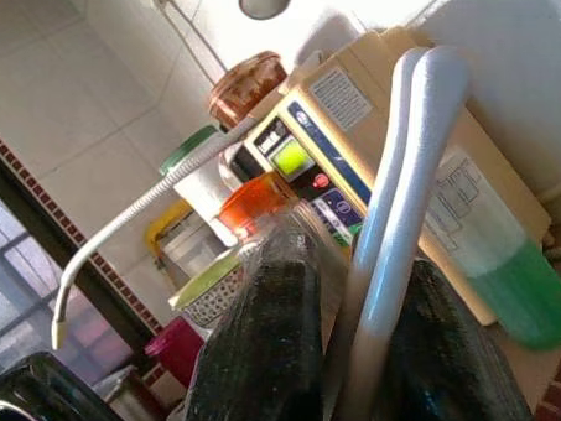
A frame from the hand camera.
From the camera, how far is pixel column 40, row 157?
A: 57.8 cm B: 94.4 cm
B: 94.4 cm

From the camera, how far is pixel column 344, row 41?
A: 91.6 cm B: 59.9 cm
B: 59.9 cm

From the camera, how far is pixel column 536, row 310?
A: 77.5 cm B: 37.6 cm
B: 37.6 cm

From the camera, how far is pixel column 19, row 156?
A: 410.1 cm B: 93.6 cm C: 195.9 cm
B: 93.6 cm

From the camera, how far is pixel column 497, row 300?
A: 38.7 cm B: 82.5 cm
A: 38.7 cm

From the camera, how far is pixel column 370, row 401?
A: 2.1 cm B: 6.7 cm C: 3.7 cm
B: 6.7 cm

